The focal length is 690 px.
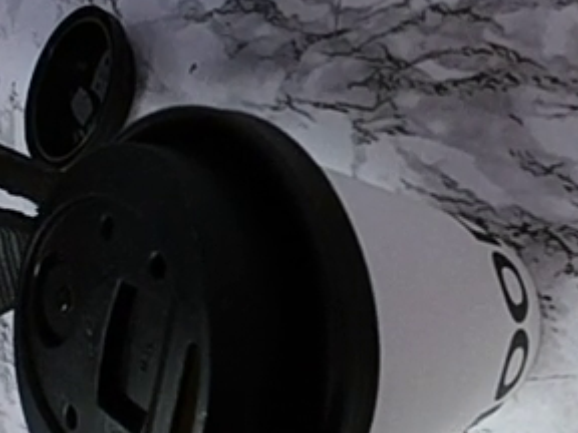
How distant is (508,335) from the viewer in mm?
163

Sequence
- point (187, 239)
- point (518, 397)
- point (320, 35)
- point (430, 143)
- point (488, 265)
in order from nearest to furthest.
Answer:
point (187, 239) < point (488, 265) < point (518, 397) < point (430, 143) < point (320, 35)

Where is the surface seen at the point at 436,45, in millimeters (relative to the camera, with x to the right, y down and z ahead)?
(49, -56, 220)

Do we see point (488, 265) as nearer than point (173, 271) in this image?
No

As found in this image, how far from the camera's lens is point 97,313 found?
0.387ft

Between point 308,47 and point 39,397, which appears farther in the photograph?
point 308,47

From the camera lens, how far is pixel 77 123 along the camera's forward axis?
0.37 m

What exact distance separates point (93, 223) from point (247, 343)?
0.130ft

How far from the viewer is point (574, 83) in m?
0.18

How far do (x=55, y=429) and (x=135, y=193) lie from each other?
0.166 ft

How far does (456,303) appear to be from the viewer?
136 millimetres

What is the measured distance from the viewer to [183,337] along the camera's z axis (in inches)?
4.02

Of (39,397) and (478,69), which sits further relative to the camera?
(478,69)

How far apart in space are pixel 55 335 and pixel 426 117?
0.457 feet

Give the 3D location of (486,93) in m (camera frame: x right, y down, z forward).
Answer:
(0.061, -0.038, 0.206)

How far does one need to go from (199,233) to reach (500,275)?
0.10 metres

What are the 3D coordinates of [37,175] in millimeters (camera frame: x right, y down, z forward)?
(-67, -10, 177)

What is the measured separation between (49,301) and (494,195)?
0.13 meters

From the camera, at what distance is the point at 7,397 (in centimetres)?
41.7

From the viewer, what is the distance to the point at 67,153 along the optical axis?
366 millimetres

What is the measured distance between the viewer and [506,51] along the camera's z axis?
0.662 ft

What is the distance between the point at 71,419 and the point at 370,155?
144mm

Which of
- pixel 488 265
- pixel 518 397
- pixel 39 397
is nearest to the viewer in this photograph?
pixel 39 397
